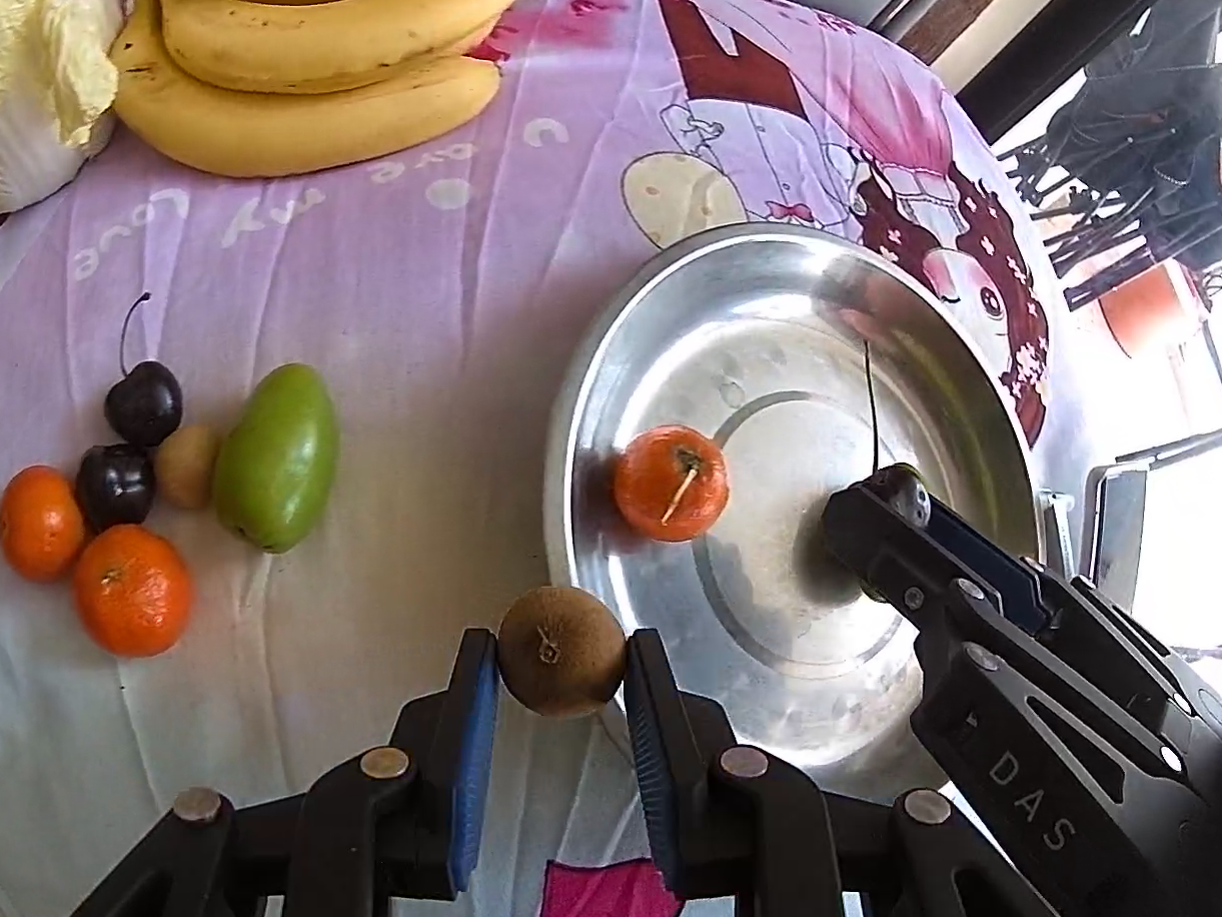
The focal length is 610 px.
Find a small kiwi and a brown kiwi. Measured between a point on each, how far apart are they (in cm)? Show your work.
Small kiwi: at (188, 467), depth: about 16.5 cm
Brown kiwi: at (560, 650), depth: about 11.2 cm
Offset across the image: about 12.0 cm
Depth offset = 16.5 - 11.2 = 5.3 cm
Total distance = sqrt(offset across the image^2 + depth offset^2) = sqrt(12.0^2 + 5.3^2) = 13.1 cm
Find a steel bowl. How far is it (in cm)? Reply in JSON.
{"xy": [659, 324], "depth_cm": 20.9}
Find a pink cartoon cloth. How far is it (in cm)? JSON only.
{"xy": [378, 234], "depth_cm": 21.0}
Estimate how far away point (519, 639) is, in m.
0.113
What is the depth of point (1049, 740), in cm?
6.6
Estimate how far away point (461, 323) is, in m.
0.210
